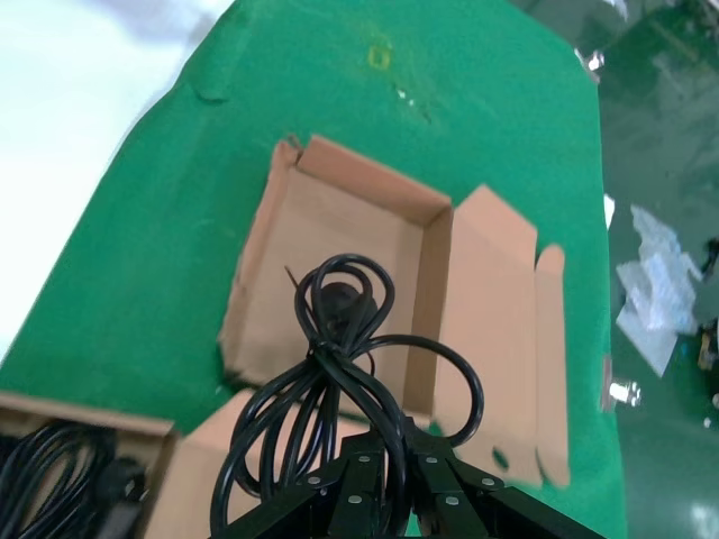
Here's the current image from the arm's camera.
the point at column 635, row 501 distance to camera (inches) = 60.3
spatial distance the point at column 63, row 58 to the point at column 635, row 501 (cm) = 195.6
